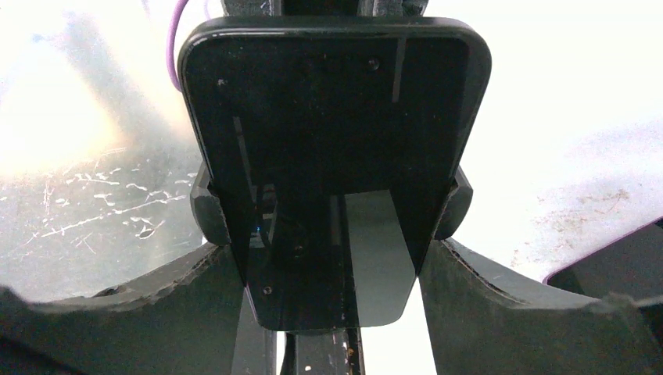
what depth is point x=96, y=253 at
No need to be exact. 323 mm.
what depth is point x=201, y=138 at
No need to be exact. 83 mm.
what depth is point x=211, y=297 at
No need to be exact. 99 mm.
what depth is point x=105, y=245 at
No need to be exact. 326 mm.
what depth is point x=59, y=44 at
No need to be exact. 509 mm.
